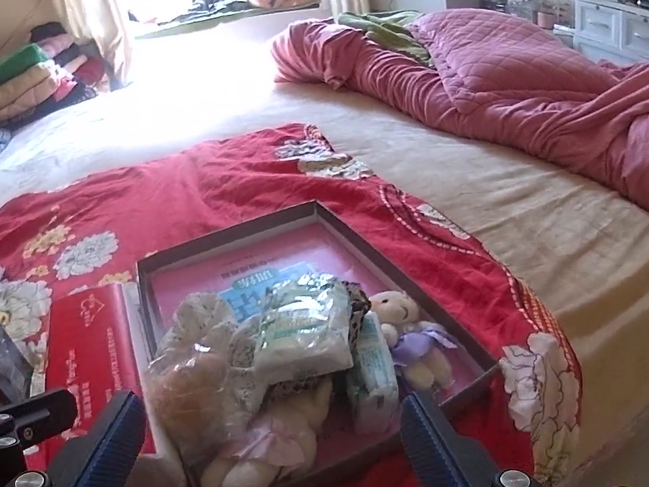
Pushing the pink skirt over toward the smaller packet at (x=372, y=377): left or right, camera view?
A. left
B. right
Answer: B. right
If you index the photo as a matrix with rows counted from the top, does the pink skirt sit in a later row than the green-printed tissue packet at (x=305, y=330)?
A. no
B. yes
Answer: B. yes
